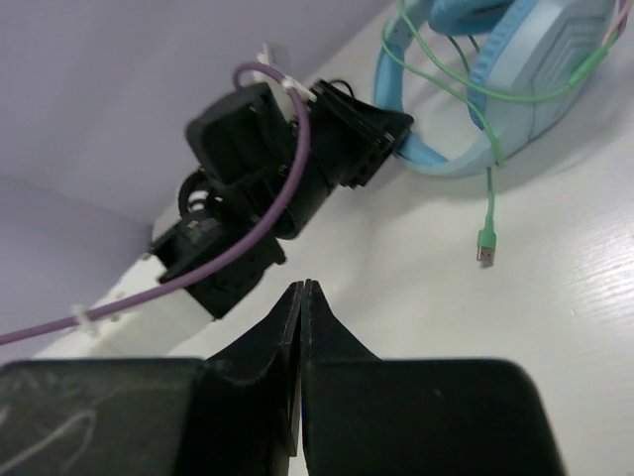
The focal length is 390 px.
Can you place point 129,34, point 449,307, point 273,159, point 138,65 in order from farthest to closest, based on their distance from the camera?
point 138,65 → point 129,34 → point 449,307 → point 273,159

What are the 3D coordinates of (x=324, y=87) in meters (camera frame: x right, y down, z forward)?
(0.005, -0.144, 0.369)

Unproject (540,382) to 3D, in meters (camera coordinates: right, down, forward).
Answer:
(0.159, 0.102, 0.278)

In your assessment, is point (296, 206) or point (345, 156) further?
point (345, 156)

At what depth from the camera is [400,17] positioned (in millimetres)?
359

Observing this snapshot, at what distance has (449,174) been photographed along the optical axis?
0.350 metres

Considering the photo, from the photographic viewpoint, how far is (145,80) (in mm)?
654

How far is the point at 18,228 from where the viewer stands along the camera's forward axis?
794 millimetres

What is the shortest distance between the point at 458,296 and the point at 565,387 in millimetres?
105

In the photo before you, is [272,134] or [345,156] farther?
[345,156]

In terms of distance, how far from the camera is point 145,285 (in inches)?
10.96

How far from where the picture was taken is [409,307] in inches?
14.78

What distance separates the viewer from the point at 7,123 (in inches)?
27.64

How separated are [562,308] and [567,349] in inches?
1.14

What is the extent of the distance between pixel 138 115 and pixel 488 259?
657 mm

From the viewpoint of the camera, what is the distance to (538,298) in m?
0.297

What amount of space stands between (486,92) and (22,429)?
0.314 meters
